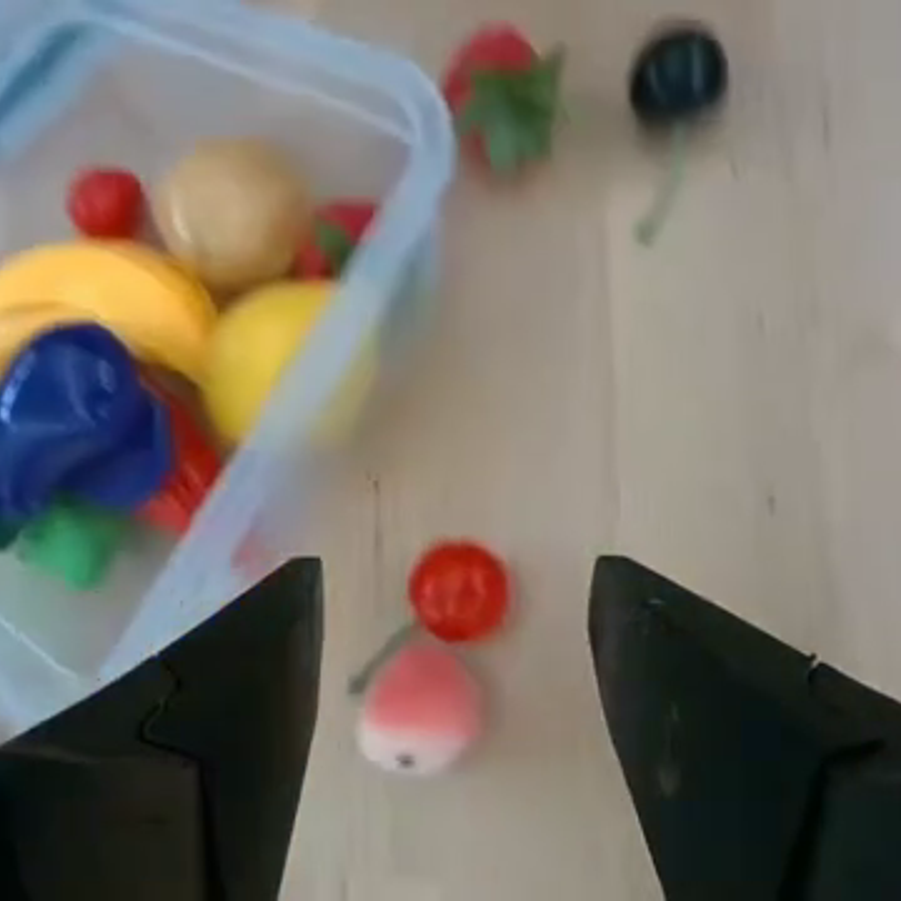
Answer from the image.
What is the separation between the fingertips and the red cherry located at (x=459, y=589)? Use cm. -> approx. 9.0 cm
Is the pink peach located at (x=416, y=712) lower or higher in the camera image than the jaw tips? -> lower
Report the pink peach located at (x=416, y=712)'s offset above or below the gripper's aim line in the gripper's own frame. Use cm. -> down by 6.5 cm
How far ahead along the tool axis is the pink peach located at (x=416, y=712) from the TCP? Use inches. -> approx. 2.4 in
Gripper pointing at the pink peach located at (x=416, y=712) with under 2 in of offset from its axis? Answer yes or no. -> no
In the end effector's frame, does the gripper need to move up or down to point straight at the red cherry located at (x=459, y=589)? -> down
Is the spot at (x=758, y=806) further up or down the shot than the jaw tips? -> down
